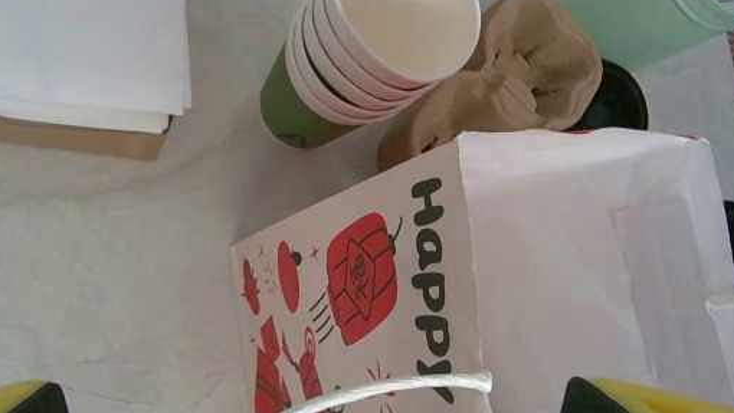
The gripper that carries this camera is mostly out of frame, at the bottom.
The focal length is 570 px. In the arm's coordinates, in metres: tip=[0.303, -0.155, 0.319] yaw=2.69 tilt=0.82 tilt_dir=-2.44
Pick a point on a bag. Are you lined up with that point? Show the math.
Bag: pixel (448, 259)
Spot straight below the gripper: (125, 369)
Error right in the picture ≈ 0.062 m
Error up in the picture ≈ 0.035 m
Picture right, in the arm's axes = (cos(yaw), sin(yaw)) = (cos(2.69), sin(2.69)) = (-0.900, 0.436)
Picture up, in the arm's axes = (-sin(yaw), cos(yaw)) = (-0.436, -0.900)
Move = error right × picture right + error up × picture up = 0.062 × (-0.900, 0.436) + 0.035 × (-0.436, -0.900) = (-0.071, -0.004) m
Target = tip + move = (0.303, -0.155) + (-0.071, -0.004) = (0.232, -0.159) m
Length of the move = √((-0.071)² + (-0.004)²) = 0.071 m
Lined up (within 0.02 m)? 0.071 ≥ 0.02, so no
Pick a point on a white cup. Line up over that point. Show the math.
White cup: pixel (402, 6)
Spot straight below the gripper: (125, 369)
Error right in the picture ≈ 0.124 m
Error up in the picture ≈ 0.203 m
Picture right, in the arm's axes = (cos(yaw), sin(yaw)) = (cos(2.69), sin(2.69)) = (-0.900, 0.436)
Picture up, in the arm's axes = (-sin(yaw), cos(yaw)) = (-0.436, -0.900)
Move = error right × picture right + error up × picture up = 0.124 × (-0.900, 0.436) + 0.203 × (-0.436, -0.900) = (-0.200, -0.129) m
Target = tip + move = (0.303, -0.155) + (-0.200, -0.129) = (0.103, -0.284) m
Length of the move = √((-0.200)² + (-0.129)²) = 0.238 m
Lined up before the move (within 0.02 m)? 0.238 ≥ 0.02, so no
